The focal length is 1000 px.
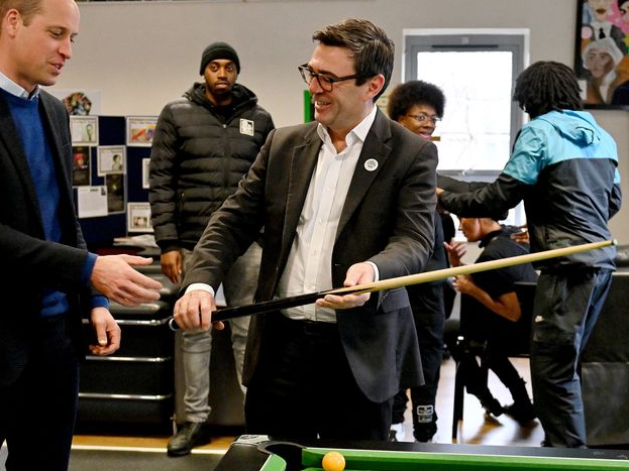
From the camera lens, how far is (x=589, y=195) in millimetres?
3502

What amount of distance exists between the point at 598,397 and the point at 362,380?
1.98 meters

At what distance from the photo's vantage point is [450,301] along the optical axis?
4386mm

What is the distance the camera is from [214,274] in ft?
7.47

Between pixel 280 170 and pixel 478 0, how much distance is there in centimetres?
466

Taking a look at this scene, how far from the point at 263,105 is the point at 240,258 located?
9.93ft

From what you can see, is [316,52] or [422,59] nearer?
[316,52]

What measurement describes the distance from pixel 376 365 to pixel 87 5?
5.32 m

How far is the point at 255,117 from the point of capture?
4.23m

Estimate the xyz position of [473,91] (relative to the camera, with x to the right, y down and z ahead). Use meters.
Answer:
(1.09, -0.99, 6.94)

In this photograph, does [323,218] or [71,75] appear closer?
[323,218]

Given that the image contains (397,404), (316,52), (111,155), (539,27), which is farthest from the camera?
(539,27)

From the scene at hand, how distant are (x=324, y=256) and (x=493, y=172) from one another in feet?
15.8

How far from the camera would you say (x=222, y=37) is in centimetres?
689

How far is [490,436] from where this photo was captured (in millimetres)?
4438

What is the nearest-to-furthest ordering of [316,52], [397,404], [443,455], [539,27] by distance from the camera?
[443,455] → [316,52] → [397,404] → [539,27]

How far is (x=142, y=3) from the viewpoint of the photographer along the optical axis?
6.92 meters

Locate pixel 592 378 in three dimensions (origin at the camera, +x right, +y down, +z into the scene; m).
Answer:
(1.10, 0.57, 3.95)

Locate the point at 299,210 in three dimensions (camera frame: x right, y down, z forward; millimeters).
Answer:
(-35, -58, 2316)

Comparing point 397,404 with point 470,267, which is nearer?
point 470,267

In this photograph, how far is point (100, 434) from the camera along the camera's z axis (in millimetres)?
4479

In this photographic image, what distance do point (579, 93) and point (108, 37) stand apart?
4.17 meters

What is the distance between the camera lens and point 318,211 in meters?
2.33
